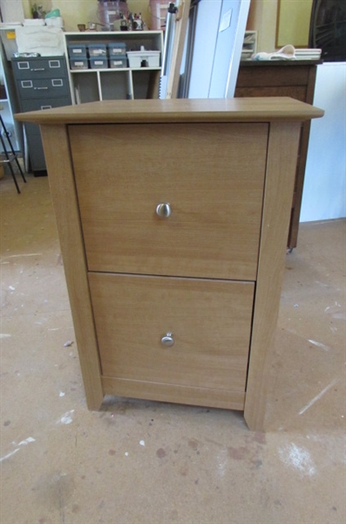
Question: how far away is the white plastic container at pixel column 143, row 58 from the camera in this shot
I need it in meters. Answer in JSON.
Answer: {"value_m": 3.943}

